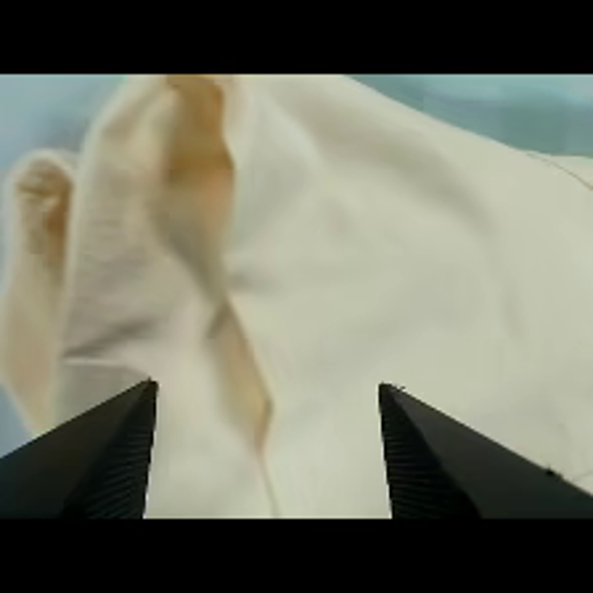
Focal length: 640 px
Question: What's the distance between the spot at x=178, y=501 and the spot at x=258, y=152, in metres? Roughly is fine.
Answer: 0.12

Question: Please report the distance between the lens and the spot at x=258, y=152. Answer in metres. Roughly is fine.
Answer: 0.21

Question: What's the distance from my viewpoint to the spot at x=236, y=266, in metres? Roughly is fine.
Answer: 0.21

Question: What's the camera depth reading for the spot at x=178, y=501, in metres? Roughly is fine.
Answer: 0.21

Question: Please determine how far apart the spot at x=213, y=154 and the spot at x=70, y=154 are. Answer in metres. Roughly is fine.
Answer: 0.05

